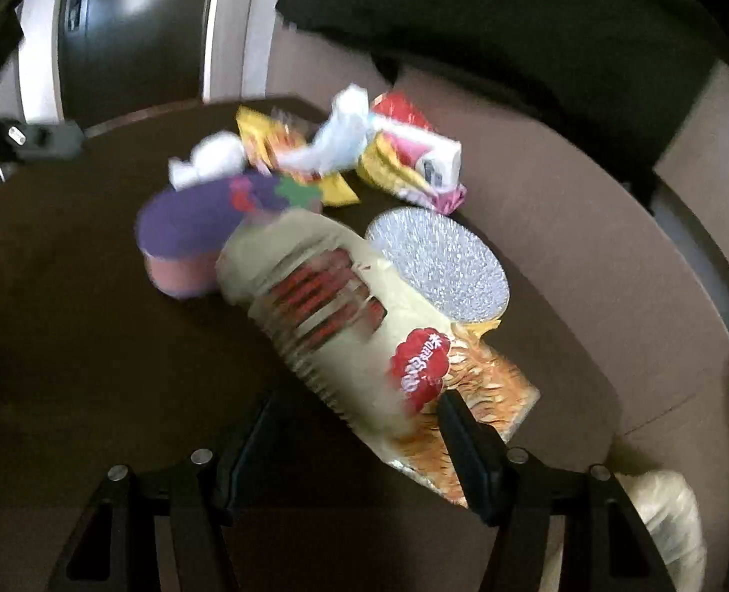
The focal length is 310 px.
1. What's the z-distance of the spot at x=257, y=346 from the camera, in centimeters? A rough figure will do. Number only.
14
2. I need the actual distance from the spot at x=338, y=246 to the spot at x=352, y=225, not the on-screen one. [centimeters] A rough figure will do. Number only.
10
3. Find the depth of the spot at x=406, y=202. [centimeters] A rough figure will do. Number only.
25
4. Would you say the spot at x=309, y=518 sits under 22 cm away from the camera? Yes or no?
Yes.
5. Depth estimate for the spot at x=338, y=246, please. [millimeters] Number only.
123
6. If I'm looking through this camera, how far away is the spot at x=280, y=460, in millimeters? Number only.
109
